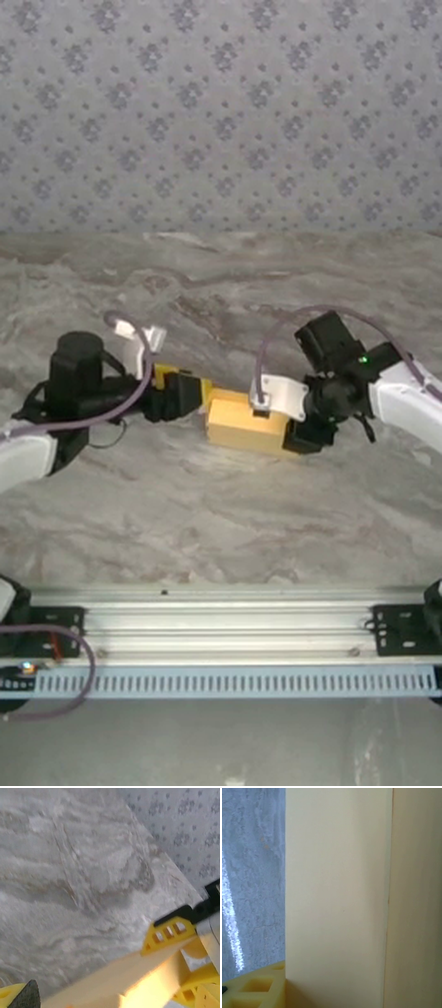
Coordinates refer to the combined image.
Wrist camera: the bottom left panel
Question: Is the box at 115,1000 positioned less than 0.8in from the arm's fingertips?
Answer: No.

